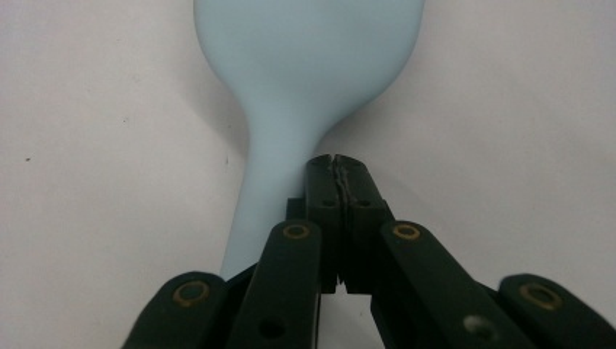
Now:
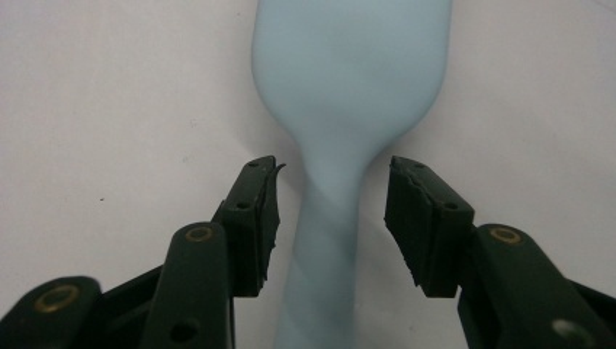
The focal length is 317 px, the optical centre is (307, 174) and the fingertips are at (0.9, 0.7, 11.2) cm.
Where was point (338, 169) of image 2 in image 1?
[286, 142]
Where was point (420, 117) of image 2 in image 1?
[385, 87]
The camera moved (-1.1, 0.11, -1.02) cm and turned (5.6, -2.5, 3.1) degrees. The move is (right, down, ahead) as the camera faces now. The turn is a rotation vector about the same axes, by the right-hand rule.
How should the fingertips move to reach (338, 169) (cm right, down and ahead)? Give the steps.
Match in image 1: (286, 142)
Lens distortion: small
Without the rotation = (286, 142) rotated by (-5.6, 2.5, -3.1) degrees = (299, 174)
Parallax in x = 299 - 338 = -39 px
Pixels from centre = 299 - 307 = -8 px
Depth = (focal length · move right - pixels from centre · move ahead) / parallax = (317 · (-1.1) - (-8) · (-1.02)) / (-39) = (-348.7 - 8.16) / (-39) = -356.86 / (-39) = 9.2 cm
Right of the camera = (x - centre x) · depth / focal length = (338 - 307) · 9.2 / 317 = 0.9 cm
Down from the camera = (y - centre y) · depth / focal length = (169 - 174) · 9.2 / 317 = -0.1 cm
From the fingertips = (right, down, depth) - fingertips = (0.9, -0.1, 9.2) - (0.9, 0.7, 11.2) = (0.0, -0.8, -2.0) cm
Would the fingertips close on that exact spot? maybe
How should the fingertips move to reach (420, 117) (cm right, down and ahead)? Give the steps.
Match in image 1: (385, 87)
Lens distortion: small
Without the rotation = (385, 87) rotated by (-5.6, 2.5, -3.1) degrees = (394, 114)
Parallax in x = 394 - 420 = -26 px
Pixels from centre = 394 - 307 = 87 px
Depth = (focal length · move right - pixels from centre · move ahead) / parallax = (317 · (-1.1) - 87 · (-1.02)) / (-26) = (-348.7 - (-88.74)) / (-26) = -259.96 / (-26) = 10.0 cm
Right of the camera = (x - centre x) · depth / focal length = (420 - 307) · 10.0 / 317 = 3.6 cm
Down from the camera = (y - centre y) · depth / focal length = (117 - 174) · 10.0 / 317 = -1.8 cm
From the fingertips = (right, down, depth) - fingertips = (3.6, -1.8, 10.0) - (0.9, 0.7, 11.2) = (2.7, -2.5, -1.2) cm
Would the fingertips close on that exact spot? no
